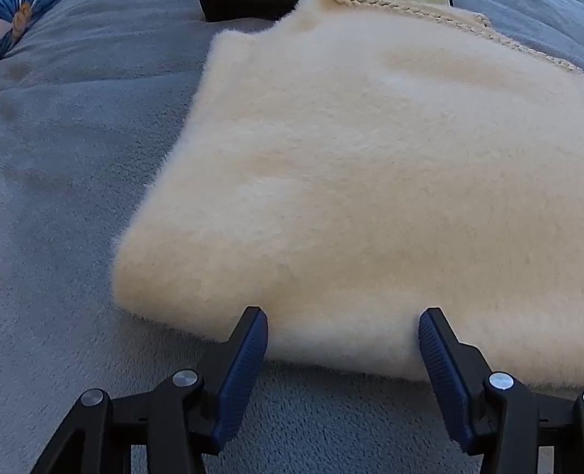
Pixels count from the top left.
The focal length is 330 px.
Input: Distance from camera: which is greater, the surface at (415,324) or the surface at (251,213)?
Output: the surface at (251,213)
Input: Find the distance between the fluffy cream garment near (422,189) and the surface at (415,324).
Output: about 56 mm
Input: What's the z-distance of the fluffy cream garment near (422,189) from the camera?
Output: about 130 mm
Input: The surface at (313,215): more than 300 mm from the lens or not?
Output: no
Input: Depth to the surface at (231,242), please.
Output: about 120 mm
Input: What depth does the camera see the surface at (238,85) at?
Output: about 177 mm
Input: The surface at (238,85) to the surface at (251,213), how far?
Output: about 94 mm
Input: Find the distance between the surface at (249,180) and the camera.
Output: about 138 mm
